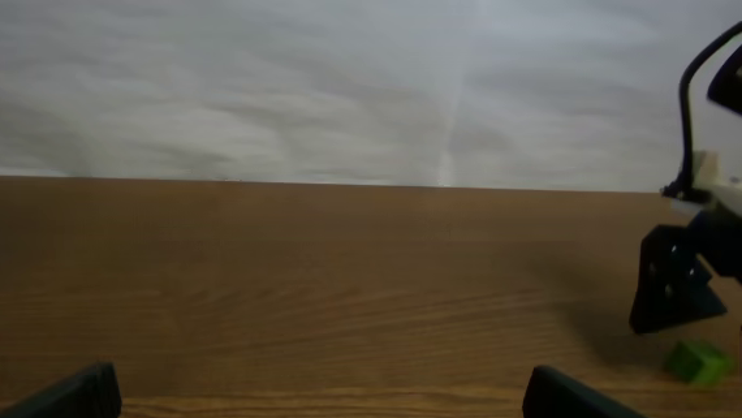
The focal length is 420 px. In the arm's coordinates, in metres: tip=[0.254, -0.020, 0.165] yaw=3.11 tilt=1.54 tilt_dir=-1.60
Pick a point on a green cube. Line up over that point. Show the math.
Green cube: at (699, 361)
Spot straight below the gripper: below the picture
Offset right in the picture: about 0.305 m
Offset up in the picture: about 0.198 m
Picture right, in the arm's axes = (cos(yaw), sin(yaw)) = (cos(3.11), sin(3.11)) = (-1.000, 0.032)
Picture up, in the arm's axes = (-sin(yaw), cos(yaw)) = (-0.032, -1.000)
Move = offset right * picture right + offset up * picture up = 0.305 * (-1.000, 0.032) + 0.198 * (-0.032, -1.000) = (-0.311, -0.188) m
Target = tip + move = (0.254, -0.020) + (-0.311, -0.188) = (-0.057, -0.208) m
Length of the move = sqrt((-0.311)^2 + (-0.188)^2) = 0.363 m
Lined up already (within 0.02 m)? 0.363 >= 0.02, so no
